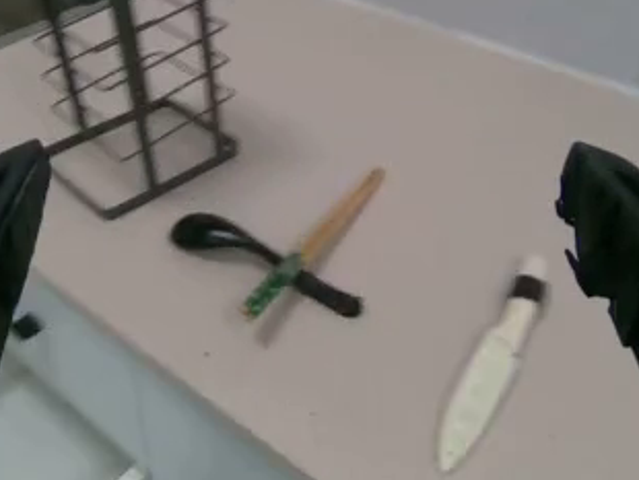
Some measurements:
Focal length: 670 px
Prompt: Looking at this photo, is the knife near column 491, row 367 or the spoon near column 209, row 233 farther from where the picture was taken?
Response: The spoon is deeper.

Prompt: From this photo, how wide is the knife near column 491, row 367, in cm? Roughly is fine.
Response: I'd estimate 3 centimeters.

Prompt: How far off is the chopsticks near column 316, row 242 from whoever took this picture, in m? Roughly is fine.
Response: Approximately 0.53 meters.

